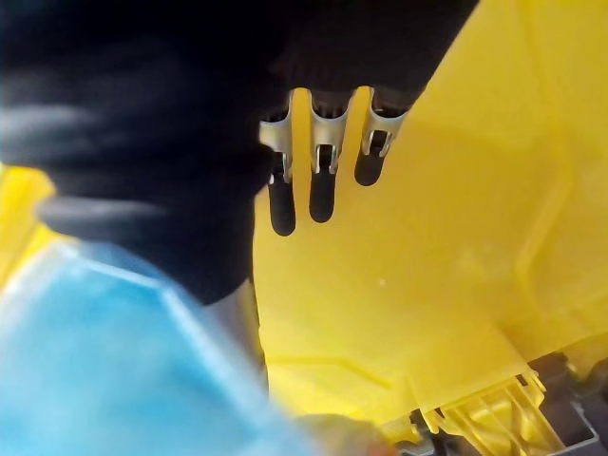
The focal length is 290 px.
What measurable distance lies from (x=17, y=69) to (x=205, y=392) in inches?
2.46

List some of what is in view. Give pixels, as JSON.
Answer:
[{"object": "lid", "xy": [455, 237]}]

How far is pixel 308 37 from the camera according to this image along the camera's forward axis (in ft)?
0.161

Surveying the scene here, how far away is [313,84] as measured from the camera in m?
0.063

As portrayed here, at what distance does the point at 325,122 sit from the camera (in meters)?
0.107

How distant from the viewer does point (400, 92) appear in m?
0.074

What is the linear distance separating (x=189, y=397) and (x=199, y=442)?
0.65 inches

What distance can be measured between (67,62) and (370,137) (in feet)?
0.354

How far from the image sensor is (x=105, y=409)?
6.4 cm

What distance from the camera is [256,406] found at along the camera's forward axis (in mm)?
64

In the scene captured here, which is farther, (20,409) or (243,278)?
(20,409)

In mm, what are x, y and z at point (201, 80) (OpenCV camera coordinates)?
(-13, -22, 41)

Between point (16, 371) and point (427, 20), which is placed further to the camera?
point (16, 371)

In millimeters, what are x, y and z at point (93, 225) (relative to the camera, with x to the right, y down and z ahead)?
(-36, -2, 51)

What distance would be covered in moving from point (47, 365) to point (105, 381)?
3.8 centimetres

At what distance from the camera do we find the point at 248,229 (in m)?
0.064

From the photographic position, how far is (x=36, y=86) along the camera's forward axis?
3.9 cm
